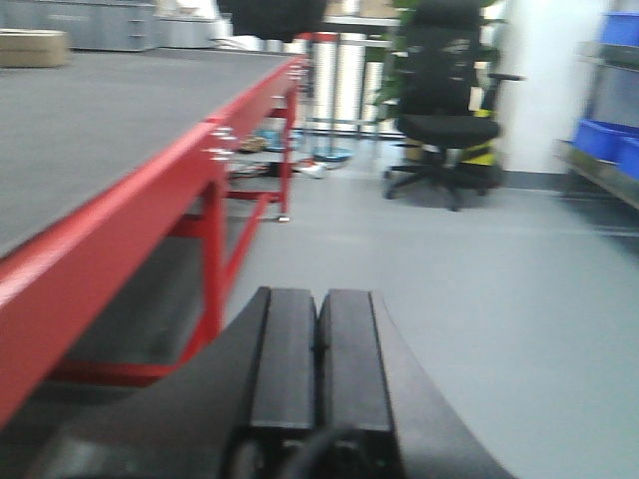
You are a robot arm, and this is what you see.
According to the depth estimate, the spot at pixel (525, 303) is 1.85 m from the camera.
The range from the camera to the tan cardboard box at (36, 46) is 1.56 m.
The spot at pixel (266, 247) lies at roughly 2.21 m from the camera.
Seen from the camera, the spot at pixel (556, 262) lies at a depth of 2.17 m.
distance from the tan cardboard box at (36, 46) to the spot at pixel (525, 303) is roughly 1.89 m
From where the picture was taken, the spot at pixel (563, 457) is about 1.21 m away.
